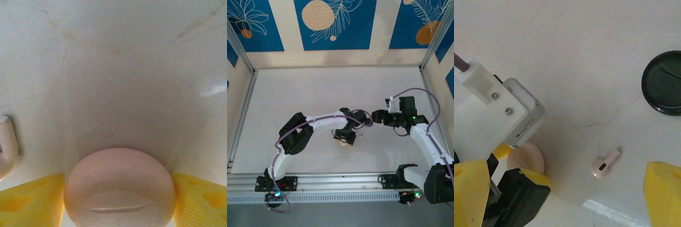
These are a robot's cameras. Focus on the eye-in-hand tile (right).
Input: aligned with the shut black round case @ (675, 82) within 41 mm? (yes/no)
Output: No
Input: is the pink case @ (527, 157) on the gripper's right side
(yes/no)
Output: No
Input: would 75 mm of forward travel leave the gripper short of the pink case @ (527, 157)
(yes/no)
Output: Yes
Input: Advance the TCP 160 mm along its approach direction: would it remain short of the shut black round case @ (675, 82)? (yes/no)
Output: No
